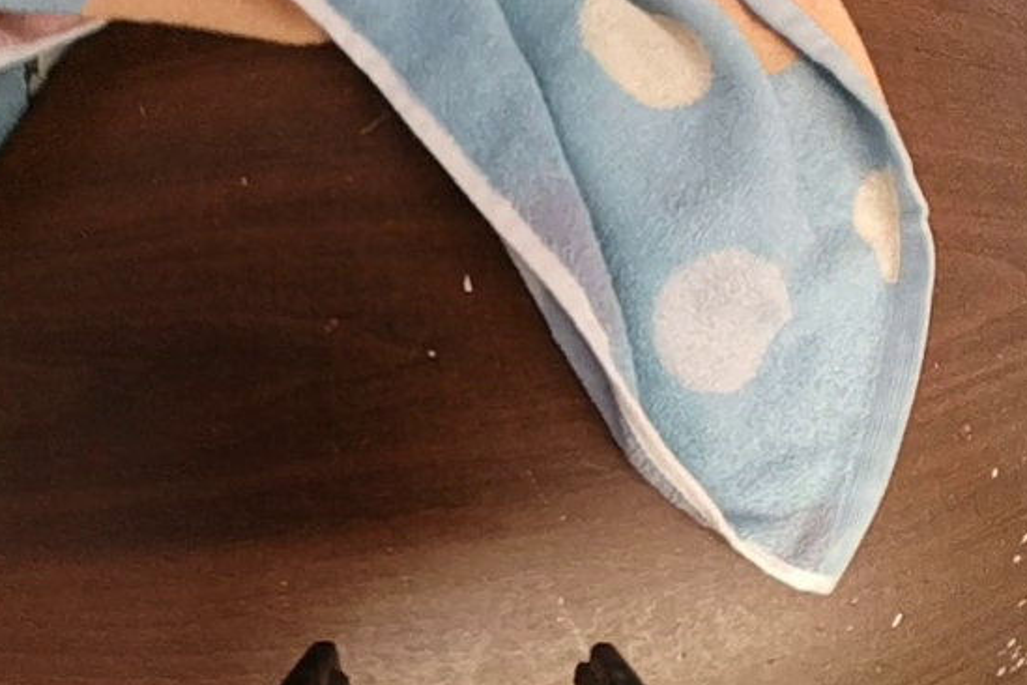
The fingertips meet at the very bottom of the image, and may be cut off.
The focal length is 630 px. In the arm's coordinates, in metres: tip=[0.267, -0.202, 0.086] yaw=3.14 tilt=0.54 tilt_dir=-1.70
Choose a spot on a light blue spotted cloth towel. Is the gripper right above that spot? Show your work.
Light blue spotted cloth towel: pixel (629, 58)
Where the gripper would land: (441, 568)
Offset right in the image ≈ 0.052 m
Offset up in the image ≈ 0.142 m
Image right, in the arm's axes = (cos(yaw), sin(yaw)) = (cos(3.14), sin(3.14)) = (-1.000, 0.002)
Image up, in the arm's axes = (-sin(yaw), cos(yaw)) = (-0.002, -1.000)
Move = offset right * image right + offset up * image up = 0.052 * (-1.000, 0.002) + 0.142 * (-0.002, -1.000) = (-0.052, -0.142) m
Goal = tip + move = (0.267, -0.202) + (-0.052, -0.142) = (0.215, -0.344) m
Length of the move = sqrt((-0.052)^2 + (-0.142)^2) = 0.151 m
Lined up (within 0.02 m)? 0.151 >= 0.02, so no
